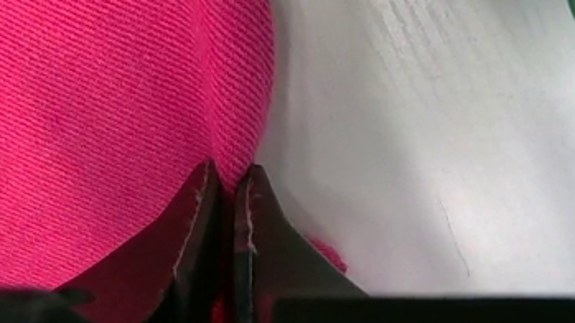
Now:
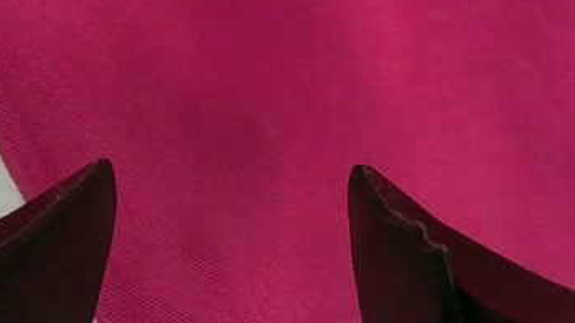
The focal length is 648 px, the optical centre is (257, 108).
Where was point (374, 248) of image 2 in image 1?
on the gripper
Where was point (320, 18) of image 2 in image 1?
out of view
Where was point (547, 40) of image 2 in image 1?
out of view
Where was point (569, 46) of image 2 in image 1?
out of view
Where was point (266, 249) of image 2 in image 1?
out of view
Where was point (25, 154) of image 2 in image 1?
out of view
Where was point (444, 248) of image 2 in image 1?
on the gripper
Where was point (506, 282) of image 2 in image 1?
on the gripper
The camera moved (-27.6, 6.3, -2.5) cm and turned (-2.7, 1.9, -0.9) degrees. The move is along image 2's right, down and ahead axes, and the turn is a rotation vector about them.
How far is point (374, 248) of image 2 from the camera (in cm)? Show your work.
Match in image 1: it moves with the camera, so can't triangulate
Depth ≈ 11.7 cm
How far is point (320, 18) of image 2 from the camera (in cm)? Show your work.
Match in image 1: out of view, so can't triangulate
Depth ≈ 18.6 cm
